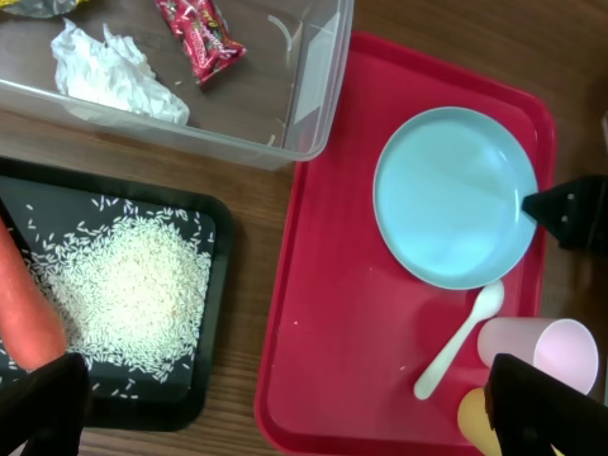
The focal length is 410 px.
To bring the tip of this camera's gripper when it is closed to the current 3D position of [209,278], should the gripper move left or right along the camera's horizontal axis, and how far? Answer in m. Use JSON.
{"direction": "left", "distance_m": 0.080}

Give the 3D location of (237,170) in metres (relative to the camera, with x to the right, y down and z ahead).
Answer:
(-0.062, -0.053, 0.379)

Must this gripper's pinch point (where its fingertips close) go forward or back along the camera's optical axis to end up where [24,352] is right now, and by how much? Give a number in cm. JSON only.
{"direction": "forward", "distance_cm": 19.0}

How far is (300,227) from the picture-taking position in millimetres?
392

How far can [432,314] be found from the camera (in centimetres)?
43.0

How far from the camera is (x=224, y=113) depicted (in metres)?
0.379

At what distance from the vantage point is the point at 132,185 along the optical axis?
0.338 meters

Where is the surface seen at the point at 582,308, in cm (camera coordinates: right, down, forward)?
(33.2, 9.6, 49.6)

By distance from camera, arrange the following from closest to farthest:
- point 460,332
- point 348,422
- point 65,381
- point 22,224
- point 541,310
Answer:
point 65,381 < point 22,224 < point 348,422 < point 460,332 < point 541,310

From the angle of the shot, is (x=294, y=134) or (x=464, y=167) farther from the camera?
(x=464, y=167)

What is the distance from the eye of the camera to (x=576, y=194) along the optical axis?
364mm

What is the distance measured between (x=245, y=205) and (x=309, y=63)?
14.2 cm

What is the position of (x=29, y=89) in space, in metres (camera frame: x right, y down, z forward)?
(-0.171, -0.086, 0.248)

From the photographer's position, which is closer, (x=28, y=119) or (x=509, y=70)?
(x=28, y=119)

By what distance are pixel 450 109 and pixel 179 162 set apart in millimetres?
277

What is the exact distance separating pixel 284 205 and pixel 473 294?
228 mm

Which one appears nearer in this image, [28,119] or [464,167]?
[28,119]

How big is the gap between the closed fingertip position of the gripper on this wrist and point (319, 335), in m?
0.304

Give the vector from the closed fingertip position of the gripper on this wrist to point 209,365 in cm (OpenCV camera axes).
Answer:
(-7.7, 8.3, 25.1)

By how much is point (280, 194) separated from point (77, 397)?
1.019 ft

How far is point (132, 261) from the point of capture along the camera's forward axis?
0.341 metres

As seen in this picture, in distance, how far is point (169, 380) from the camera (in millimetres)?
344

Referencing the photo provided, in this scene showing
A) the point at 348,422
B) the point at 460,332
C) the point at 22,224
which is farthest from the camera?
the point at 460,332

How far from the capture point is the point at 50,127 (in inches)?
13.13

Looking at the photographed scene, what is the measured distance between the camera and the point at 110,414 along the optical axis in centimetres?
32.2

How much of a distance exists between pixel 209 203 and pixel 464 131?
283 millimetres

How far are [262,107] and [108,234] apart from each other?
0.181 metres
